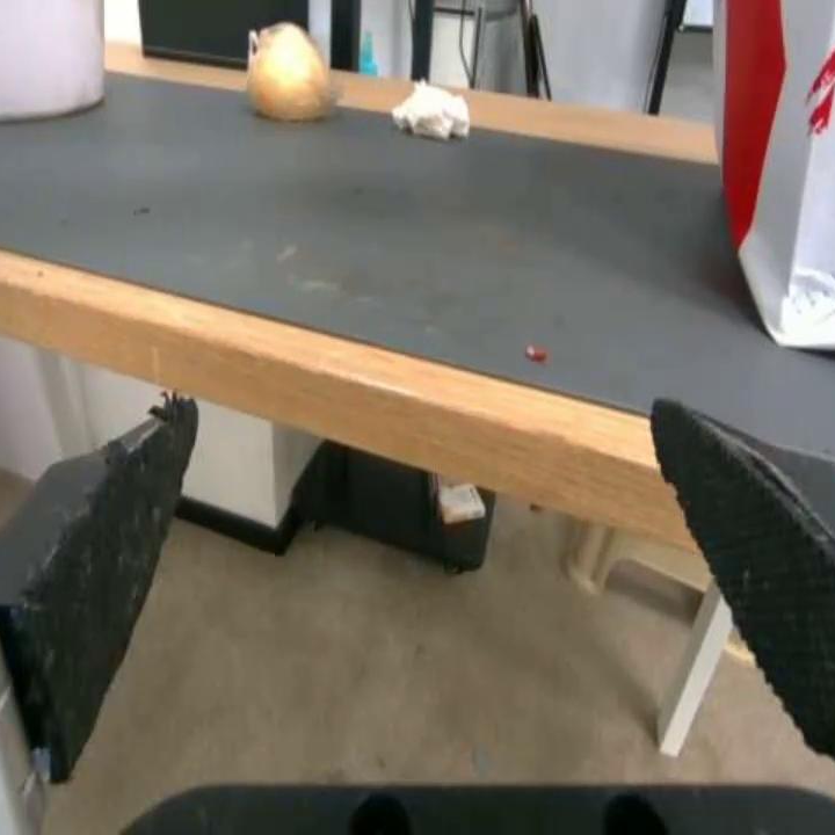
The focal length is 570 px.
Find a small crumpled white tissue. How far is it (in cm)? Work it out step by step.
Location: (430, 114)
Endpoints: (403, 102), (470, 124)
Apparent size = sqrt((470 - 403)**2 + (124 - 102)**2) = 71 px
True size ~ 6.3 cm
Distance from the camera = focal length * true size / apparent size = 570 * 6.3 / 71 = 50.6 cm
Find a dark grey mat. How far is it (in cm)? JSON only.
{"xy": [316, 219], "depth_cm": 33.0}
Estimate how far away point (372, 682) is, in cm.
105.2
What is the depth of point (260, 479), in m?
1.227
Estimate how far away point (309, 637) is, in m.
1.108
